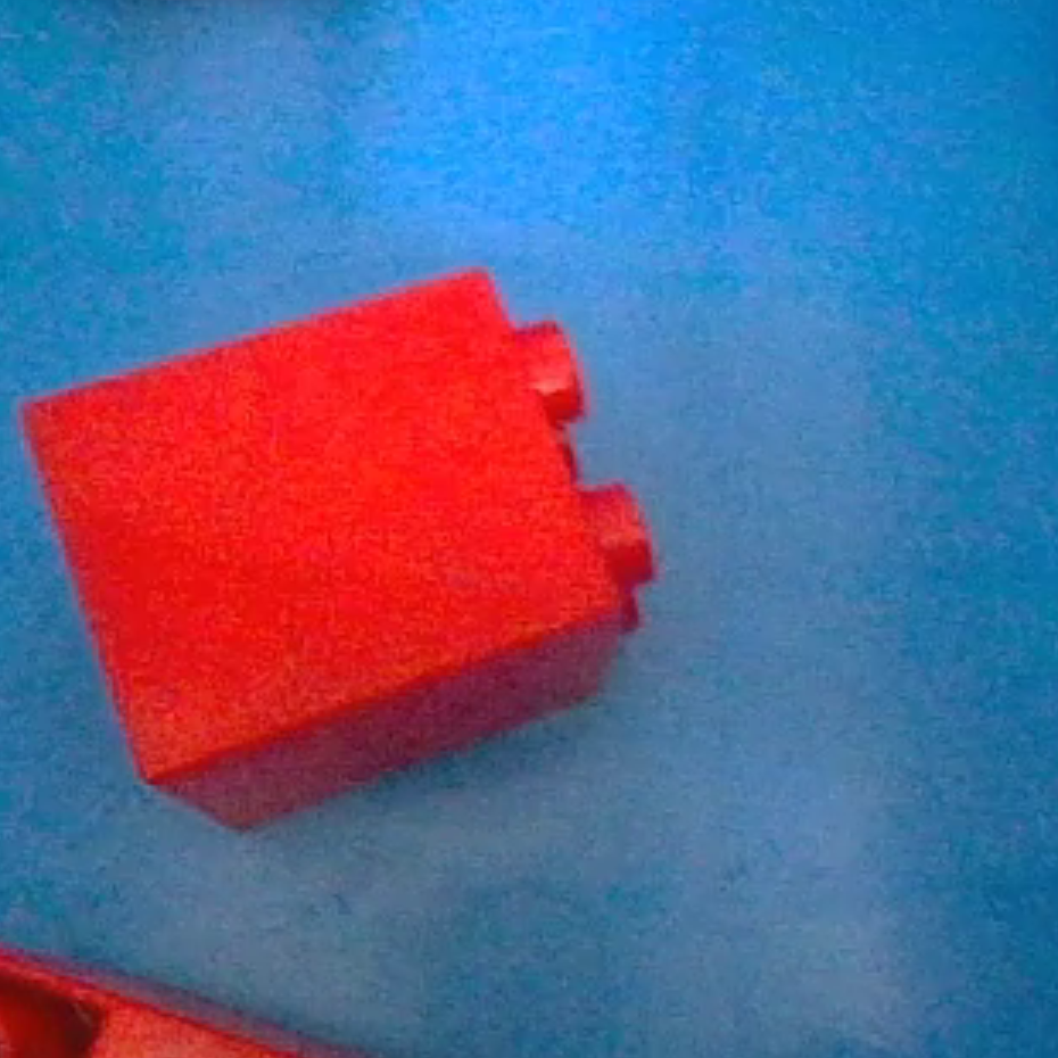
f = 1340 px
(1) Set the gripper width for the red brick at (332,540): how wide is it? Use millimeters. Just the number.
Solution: 39
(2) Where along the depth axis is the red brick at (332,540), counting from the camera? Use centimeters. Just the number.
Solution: 10.5
